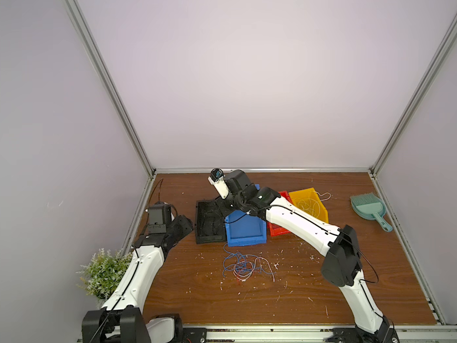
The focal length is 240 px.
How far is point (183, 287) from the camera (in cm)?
86.9
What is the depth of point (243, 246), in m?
0.97
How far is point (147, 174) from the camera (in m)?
1.26
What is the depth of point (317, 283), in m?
0.87
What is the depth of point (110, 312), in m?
0.42
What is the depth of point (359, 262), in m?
0.59
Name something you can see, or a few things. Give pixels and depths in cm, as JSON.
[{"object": "tangled coloured cable bundle", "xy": [242, 266], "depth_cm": 88.6}, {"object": "green dustpan", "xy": [363, 204], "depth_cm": 108.4}, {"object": "black plastic bin", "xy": [210, 219], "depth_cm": 103.8}]
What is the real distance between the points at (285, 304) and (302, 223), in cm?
39.8
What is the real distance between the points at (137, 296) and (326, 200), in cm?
78.7
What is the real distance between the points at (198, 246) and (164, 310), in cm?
25.1
